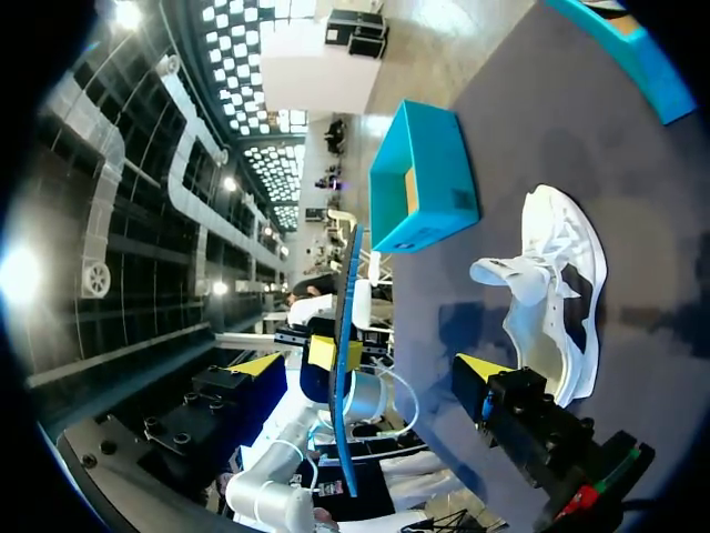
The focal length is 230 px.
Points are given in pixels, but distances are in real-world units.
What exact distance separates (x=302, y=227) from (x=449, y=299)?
7.07 meters

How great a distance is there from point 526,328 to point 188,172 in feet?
21.96

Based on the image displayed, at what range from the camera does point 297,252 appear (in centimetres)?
710.5

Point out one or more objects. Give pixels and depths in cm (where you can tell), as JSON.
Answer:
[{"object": "shoe", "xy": [555, 289], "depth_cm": 18.0}, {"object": "insole", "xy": [346, 334]}]

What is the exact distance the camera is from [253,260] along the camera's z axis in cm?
717.8

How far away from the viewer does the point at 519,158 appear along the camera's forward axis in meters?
0.30

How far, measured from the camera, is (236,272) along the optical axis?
22.545 ft

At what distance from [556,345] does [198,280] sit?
704.8cm

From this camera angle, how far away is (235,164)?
20.735ft

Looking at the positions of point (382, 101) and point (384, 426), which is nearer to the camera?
point (384, 426)

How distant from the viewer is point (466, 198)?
1.389 ft

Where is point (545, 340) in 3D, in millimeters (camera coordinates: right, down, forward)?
(193, 74, 197)

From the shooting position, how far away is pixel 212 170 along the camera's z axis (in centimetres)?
521.5

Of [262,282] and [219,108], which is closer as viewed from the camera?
[219,108]

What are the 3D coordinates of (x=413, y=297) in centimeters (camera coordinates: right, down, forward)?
(14.2, 8.0, 77.1)

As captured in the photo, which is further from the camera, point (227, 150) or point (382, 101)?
point (227, 150)

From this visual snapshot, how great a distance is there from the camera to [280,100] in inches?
170.75

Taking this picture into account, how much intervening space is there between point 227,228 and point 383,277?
20.334 feet
